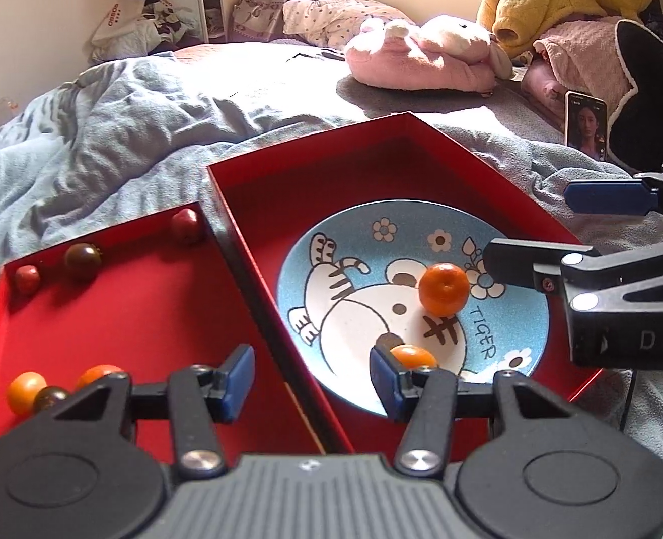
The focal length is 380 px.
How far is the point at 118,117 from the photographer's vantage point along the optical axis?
1.447 feet

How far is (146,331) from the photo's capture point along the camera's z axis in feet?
0.891

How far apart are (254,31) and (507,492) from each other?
218.8 cm

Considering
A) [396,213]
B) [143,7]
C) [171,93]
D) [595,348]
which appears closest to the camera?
[595,348]

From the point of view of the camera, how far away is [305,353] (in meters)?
0.234

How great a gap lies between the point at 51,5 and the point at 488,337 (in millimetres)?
2341

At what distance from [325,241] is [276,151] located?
110 millimetres

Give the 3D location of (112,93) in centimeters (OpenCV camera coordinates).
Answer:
(-34.5, -28.0, 47.2)

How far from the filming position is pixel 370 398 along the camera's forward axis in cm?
22.3

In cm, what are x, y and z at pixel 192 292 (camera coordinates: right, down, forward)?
(-11.9, 2.0, 30.5)

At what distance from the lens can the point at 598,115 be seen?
43.6 cm

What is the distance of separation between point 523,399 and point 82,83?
3.571ft

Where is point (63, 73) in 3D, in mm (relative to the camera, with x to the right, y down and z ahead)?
(-1470, -1088, 1460)

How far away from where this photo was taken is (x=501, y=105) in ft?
2.435

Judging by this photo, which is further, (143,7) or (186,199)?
(143,7)

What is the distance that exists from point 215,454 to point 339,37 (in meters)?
2.073

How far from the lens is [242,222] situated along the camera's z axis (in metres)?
0.340

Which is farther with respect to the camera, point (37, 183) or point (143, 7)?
point (143, 7)

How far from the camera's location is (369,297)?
293 millimetres

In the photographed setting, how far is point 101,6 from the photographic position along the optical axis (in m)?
1.477

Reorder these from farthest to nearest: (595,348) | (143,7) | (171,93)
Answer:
1. (143,7)
2. (171,93)
3. (595,348)

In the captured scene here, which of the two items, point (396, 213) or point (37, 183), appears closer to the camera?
point (396, 213)

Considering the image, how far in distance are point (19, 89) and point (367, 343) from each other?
210.6 cm
